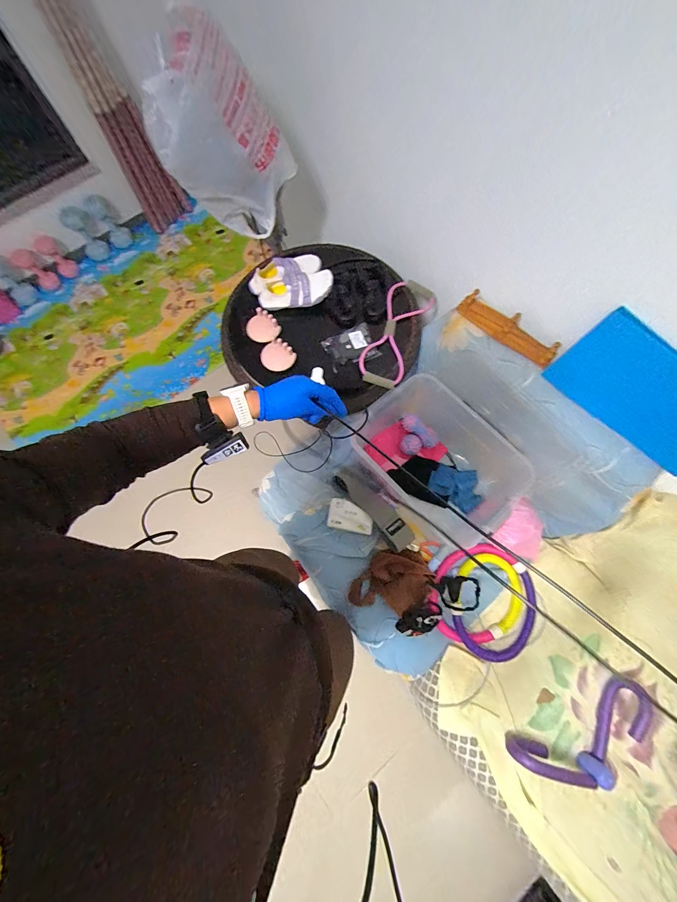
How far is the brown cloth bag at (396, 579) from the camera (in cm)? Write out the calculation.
Endpoints: (350, 585), (433, 585)
Actual size ≈ 25.7 cm
Size in pixels = 433 − 350 = 83 px
Focal length ≈ 320 px
Distance from the camera = focal length × actual size ÷ size in pixels = 320 × 25.7 ÷ 83 = 99.1 cm
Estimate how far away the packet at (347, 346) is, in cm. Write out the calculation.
Endpoints: (323, 350), (369, 330)
Actual size ≈ 15.7 cm
Size in pixels = √((369 − 323)² + (350 − 330)²) = 50 px
Distance from the camera = focal length × actual size ÷ size in pixels = 320 × 15.7 ÷ 50 = 100.5 cm
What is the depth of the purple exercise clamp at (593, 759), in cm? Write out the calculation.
Endpoints: (522, 766), (650, 697)
Actual size ≈ 39.5 cm
Size in pixels = √((650 − 522)² + (766 − 697)²) = 145 px
Distance from the camera = focal length × actual size ÷ size in pixels = 320 × 39.5 ÷ 145 = 87.2 cm
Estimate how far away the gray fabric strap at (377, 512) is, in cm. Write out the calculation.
Endpoints: (339, 470), (413, 548)
Actual size ≈ 35.7 cm
Size in pixels = √((413 − 339)² + (548 − 470)²) = 108 px
Distance from the camera = focal length × actual size ÷ size in pixels = 320 × 35.7 ÷ 108 = 105.8 cm
